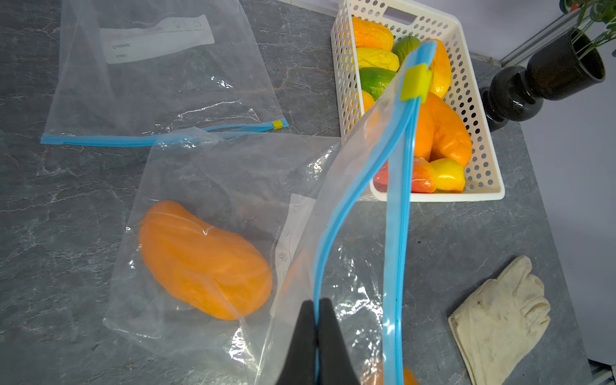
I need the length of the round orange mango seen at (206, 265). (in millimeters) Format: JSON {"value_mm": 158}
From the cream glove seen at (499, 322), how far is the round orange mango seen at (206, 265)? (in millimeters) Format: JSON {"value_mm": 495}
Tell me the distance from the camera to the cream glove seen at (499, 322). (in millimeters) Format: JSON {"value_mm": 384}
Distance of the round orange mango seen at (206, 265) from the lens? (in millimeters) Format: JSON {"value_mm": 231}
